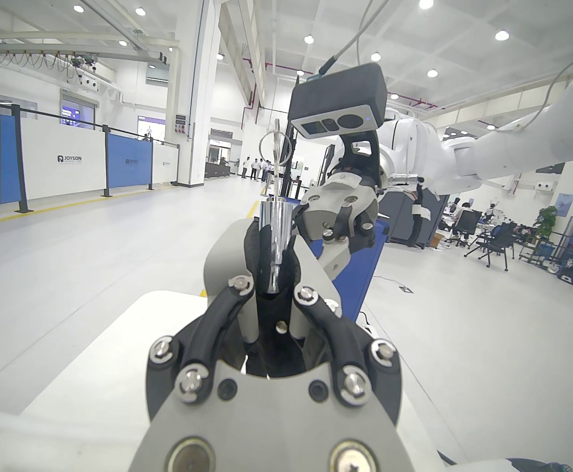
Point (403, 207) or the lock seen at (275, 227), farther from camera? Use a full sentence.
Seen from the camera, of point (403, 207) and the lock seen at (275, 227) the further one is point (403, 207).
Find the depth of point (450, 94). (Unit: feet) A rough figure will do. Tell me briefly.
The distance between the lens and point (450, 94) is 18 ft.
What's the length of the vector from the lock seen at (275, 227) to point (468, 28) (feet)? A rough figure will do. Use a full sentence.
A string stretched from the lock seen at (275, 227) to point (468, 28) would measure 21 ft.
Which is farther out, point (205, 165) or point (383, 364)? Use a full sentence.
Between point (205, 165) and point (383, 364), the greater distance from the camera belongs to point (205, 165).
Estimate the distance that separates point (132, 144) and point (450, 94). (Unit: feet) A rough figure will do. Tell me briefly.
The straight-line distance between point (132, 144) and point (450, 94) is 26 ft.
How far away from the viewer does point (415, 269) sit (feet)? A rough figure will do. Tell me briefly.
Point (415, 269) lies at roughly 10 ft from the camera.
Work out how far point (468, 28) is from the camera's viewpoint. (Unit: feet) A rough figure will do. Tell me briefly.
Point (468, 28) sits 11 ft from the camera.
